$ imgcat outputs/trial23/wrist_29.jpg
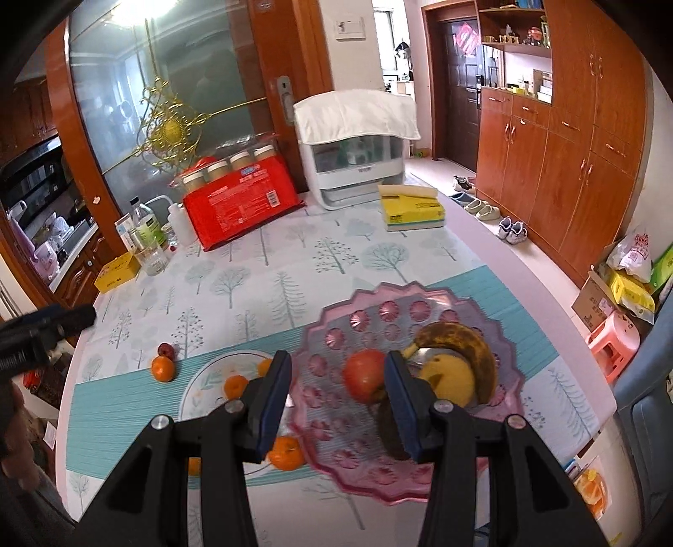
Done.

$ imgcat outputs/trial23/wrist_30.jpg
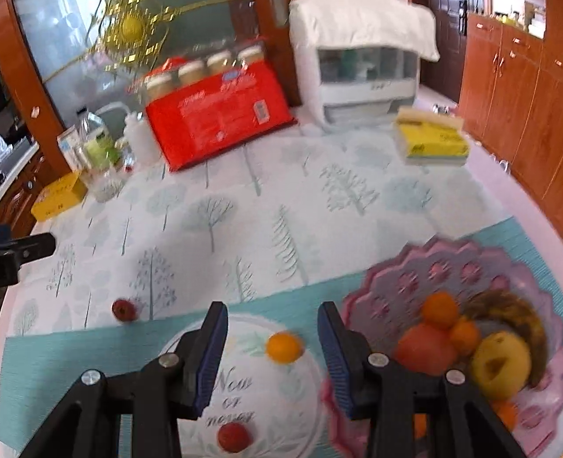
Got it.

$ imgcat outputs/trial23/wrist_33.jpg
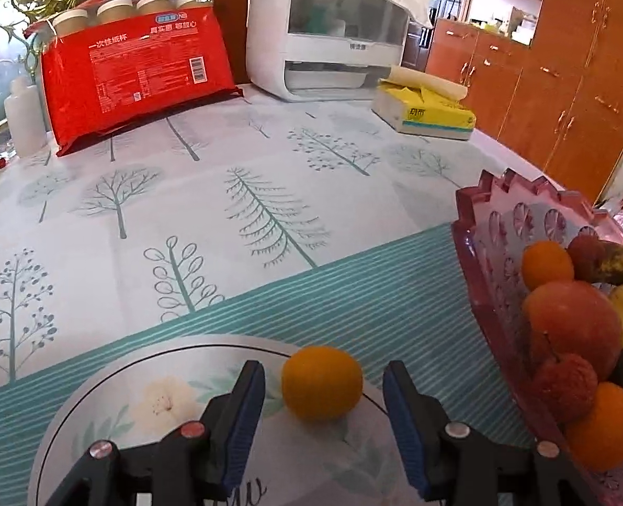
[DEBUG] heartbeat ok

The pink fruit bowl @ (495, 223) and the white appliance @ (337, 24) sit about forty-one centimetres from each other.
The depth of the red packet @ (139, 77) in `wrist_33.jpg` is thirty-three centimetres.
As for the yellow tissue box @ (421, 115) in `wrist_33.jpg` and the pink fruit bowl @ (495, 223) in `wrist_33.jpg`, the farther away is the yellow tissue box.
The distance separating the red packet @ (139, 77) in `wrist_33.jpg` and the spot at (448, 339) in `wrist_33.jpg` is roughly forty-five centimetres.
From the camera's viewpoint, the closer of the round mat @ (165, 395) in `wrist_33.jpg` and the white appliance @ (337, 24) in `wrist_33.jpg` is the round mat.
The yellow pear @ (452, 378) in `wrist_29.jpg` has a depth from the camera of twenty-four centimetres.
